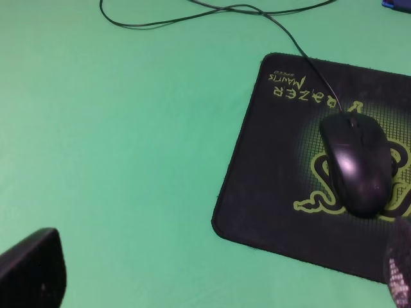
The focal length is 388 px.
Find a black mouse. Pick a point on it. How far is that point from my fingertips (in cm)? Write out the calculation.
Where the fingertips would meet: pixel (219, 251), depth: about 12.4 cm
Black mouse: pixel (358, 164), depth: about 35.9 cm
Forward = object depth - fingertip depth = 35.9 - 12.4 = 23.5 cm
Right of the fingertips: about 13.3 cm
Down from the fingertips: about -2.2 cm
Total distance = sqrt(forward^2 + right^2 + down^2) = sqrt(23.5^2 + 13.3^2 + (-2.2)^2) = 27.1 cm
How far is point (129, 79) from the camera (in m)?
0.47
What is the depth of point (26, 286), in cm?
9.2
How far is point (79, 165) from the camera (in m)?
0.41
